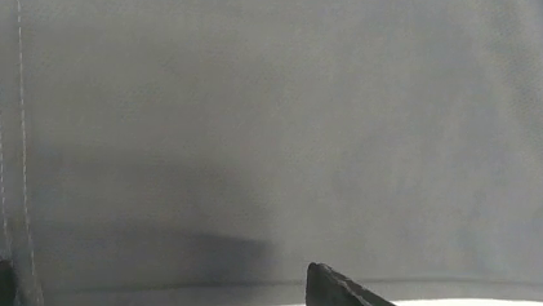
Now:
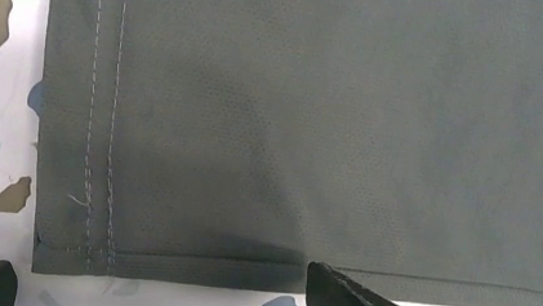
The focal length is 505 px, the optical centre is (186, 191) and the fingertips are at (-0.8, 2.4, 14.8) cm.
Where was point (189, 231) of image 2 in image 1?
[118, 266]
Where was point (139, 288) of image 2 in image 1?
out of view
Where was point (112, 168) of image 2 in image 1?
[30, 217]
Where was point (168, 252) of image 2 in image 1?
[100, 286]
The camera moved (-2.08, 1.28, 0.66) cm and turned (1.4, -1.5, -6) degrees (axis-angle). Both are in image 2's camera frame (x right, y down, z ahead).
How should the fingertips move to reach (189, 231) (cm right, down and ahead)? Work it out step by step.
In image 1: (118, 266)
Lens distortion: small
With the camera's turn undone = (118, 266) rotated by (-1.4, 1.5, 6) degrees = (123, 272)
Disparity in x = 123 − 189 = -66 px
Pixels from centre = 123 − 186 = -63 px
Depth = (focal length × move right − pixels from centre × move ahead) / disparity = (505 × (-2.08) − (-63) × 0.66) / (-66) = (-1050.4 − (-41.58)) / (-66) = -1008.82 / (-66) = 15.3 cm
Right of the camera = (x − centre x) × depth / focal length = (189 − 186) × 15.3 / 505 = 0.1 cm
Down from the camera = (y − centre y) × depth / focal length = (231 − 191) × 15.3 / 505 = 1.2 cm
From the fingertips = (right, down, depth) − fingertips = (0.1, 1.2, 15.3) − (-0.8, 2.4, 14.8) = (0.9, -1.2, 0.5) cm
Between the fingers? maybe
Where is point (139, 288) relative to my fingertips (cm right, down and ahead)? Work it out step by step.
In image 1: out of view, so can't triangulate
Depth ≈ 15.9 cm
Right of the camera = (x − centre x) × depth / focal length = (139 − 186) × 15.9 / 505 = -1.5 cm
Down from the camera = (y − centre y) × depth / focal length = (288 − 191) × 15.9 / 505 = 3.1 cm
From the fingertips = (right, down, depth) − fingertips = (-1.5, 3.1, 15.9) − (-0.8, 2.4, 14.8) = (-0.7, 0.7, 1.1) cm
Between the fingers? maybe
